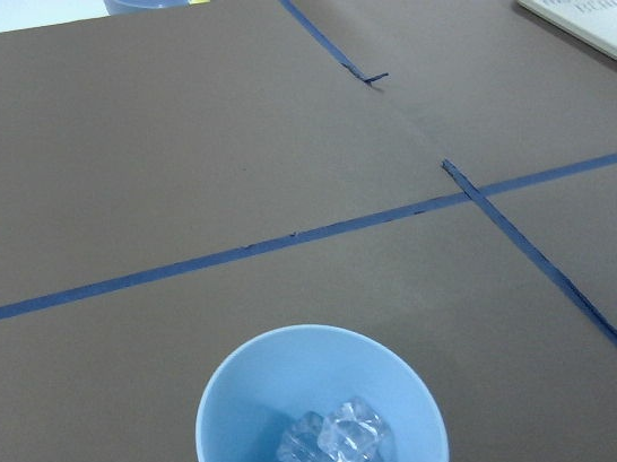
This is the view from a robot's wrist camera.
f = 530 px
The ice @ (352, 434) measures 23 millimetres across.
From where the picture was taken, the light blue cup @ (292, 372) is about 198 millimetres away.
The distance between the lens and the ice @ (352, 434) is 197 millimetres.
